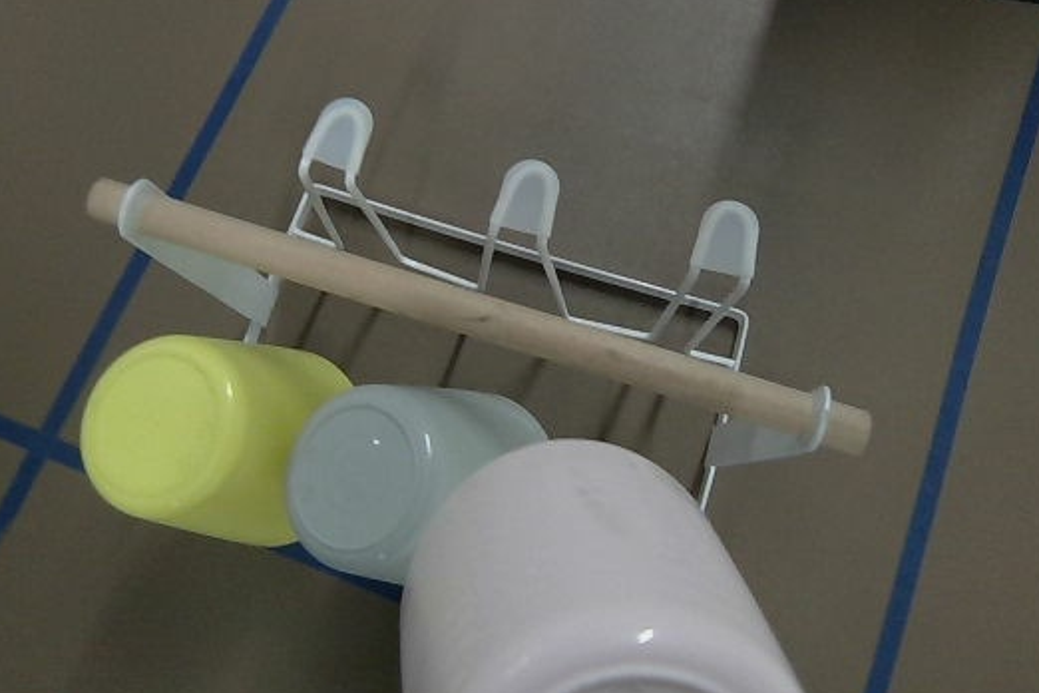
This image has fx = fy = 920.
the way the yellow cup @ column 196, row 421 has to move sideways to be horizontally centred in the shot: right.
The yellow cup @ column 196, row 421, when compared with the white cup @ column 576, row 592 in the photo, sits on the left.
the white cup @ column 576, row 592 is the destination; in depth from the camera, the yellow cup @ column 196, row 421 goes closer
